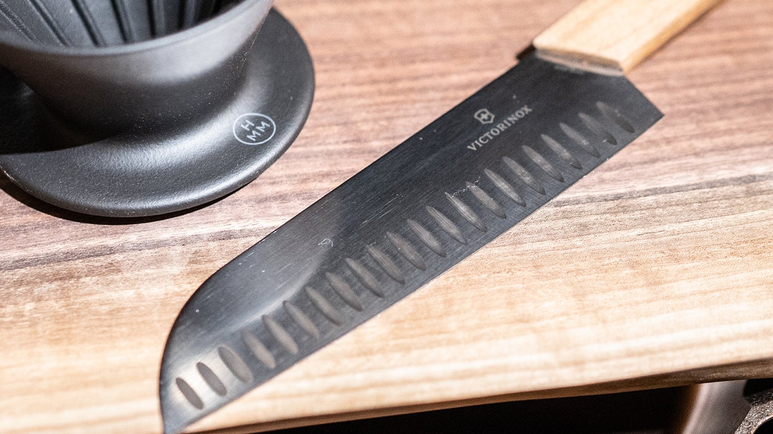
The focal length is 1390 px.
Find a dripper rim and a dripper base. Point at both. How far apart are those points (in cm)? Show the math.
Dripper rim: at (137, 44), depth ~ 38.0 cm
Dripper base: at (157, 158), depth ~ 43.3 cm
Difference across the image ~ 2.7 cm
Depth difference = 43.3 - 38.0 = 5.3 cm
Total distance = sqrt(difference across the image**2 + depth difference**2) = sqrt(2.7**2 + 5.3**2) = 5.9 cm
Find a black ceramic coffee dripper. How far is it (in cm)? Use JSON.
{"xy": [126, 10], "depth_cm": 46.8}
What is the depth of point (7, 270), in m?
0.431
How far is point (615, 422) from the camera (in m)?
0.499
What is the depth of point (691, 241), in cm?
43.6
